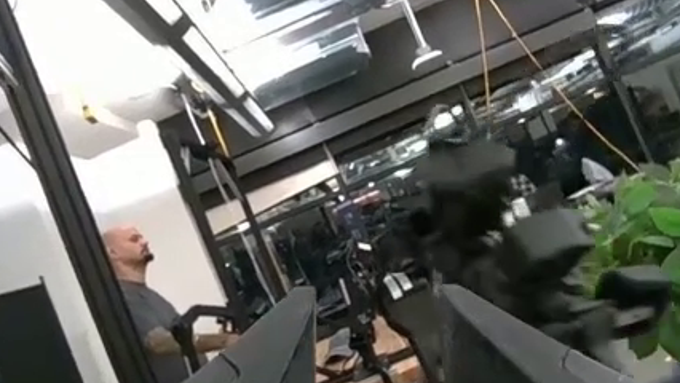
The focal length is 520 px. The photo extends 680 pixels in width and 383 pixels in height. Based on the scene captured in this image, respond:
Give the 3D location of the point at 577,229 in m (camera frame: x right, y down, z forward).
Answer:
(0.153, 0.024, 0.335)

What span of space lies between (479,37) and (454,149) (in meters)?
4.211

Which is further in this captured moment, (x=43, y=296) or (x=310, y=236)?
(x=310, y=236)

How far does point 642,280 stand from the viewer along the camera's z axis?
0.352m

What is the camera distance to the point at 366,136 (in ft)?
14.644

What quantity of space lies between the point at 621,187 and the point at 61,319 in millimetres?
3451

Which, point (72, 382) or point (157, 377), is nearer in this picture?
point (157, 377)

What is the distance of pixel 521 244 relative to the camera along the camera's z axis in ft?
1.114

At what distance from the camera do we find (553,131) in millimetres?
4140

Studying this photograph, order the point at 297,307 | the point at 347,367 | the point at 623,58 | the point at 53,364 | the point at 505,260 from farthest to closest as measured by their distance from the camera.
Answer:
1. the point at 623,58
2. the point at 53,364
3. the point at 347,367
4. the point at 505,260
5. the point at 297,307

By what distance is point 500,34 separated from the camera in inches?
167.78

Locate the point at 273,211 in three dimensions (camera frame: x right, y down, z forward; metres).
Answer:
(-0.586, 0.181, 4.615)

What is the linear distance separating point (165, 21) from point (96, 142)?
0.670 metres

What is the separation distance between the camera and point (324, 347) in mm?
2208

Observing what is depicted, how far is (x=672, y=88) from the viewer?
3.940 metres

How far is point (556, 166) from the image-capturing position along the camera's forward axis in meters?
4.117

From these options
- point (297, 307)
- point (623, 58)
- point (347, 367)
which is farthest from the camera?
point (623, 58)

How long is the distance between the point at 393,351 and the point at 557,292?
1.436 metres

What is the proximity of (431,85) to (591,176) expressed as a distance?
145.0 centimetres

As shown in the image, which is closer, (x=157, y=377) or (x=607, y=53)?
(x=157, y=377)

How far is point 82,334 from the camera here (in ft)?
10.335

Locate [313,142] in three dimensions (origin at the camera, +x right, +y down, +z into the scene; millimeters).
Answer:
(-229, -416, 4560)

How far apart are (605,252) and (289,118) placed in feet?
13.893
